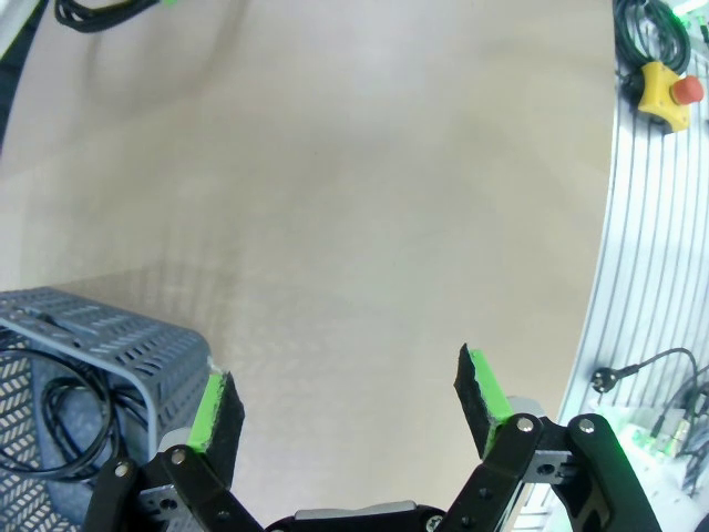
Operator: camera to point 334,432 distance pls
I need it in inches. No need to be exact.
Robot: 13 in
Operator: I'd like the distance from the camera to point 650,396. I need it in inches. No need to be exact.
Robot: 19 in
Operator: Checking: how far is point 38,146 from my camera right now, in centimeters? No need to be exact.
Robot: 29 cm
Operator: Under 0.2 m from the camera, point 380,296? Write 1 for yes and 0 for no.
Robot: 0
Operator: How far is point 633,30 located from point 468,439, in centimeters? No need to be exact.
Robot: 59 cm
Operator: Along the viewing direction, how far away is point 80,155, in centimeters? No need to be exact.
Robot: 29 cm
